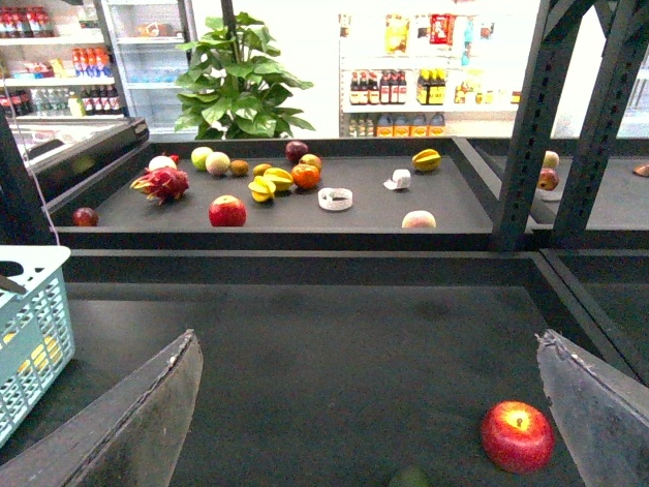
The front-to-back separation from the apple located at (x=518, y=436) back to the spot at (x=201, y=316) is 11.4 inches.
The estimated distance from the spot at (x=639, y=323) to the apple located at (x=518, y=436) is 16.7 inches.
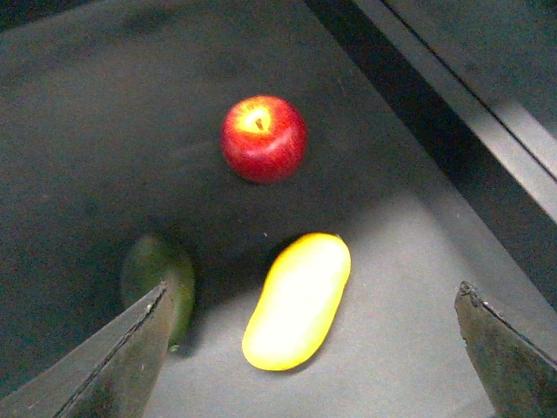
The front-to-back separation from the smooth yellow-orange oval mango located at (x=299, y=300) back to the spot at (x=78, y=325) is 1.7 inches.
The estimated distance from the smooth yellow-orange oval mango located at (x=299, y=300) to the red apple located at (x=262, y=138) is 5.6 inches.
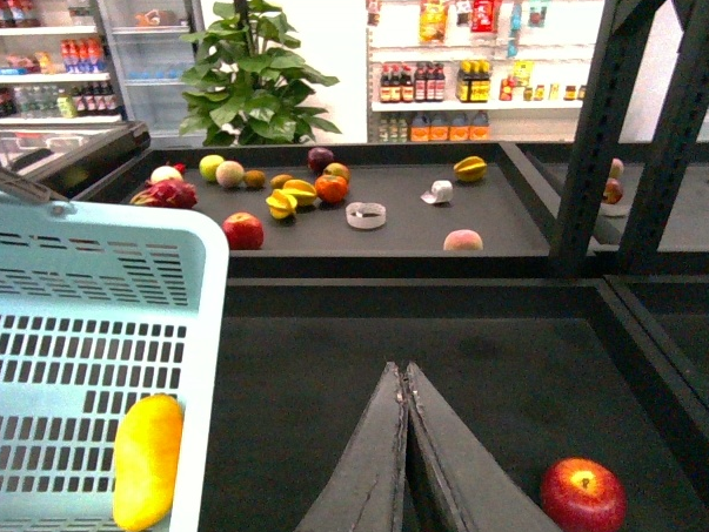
The front-to-back separation from the spot at (x=677, y=412) back to the spot at (x=463, y=336) is 8.0 inches.
The estimated distance from the spot at (x=463, y=336) to the spot at (x=74, y=211) is 23.8 inches.
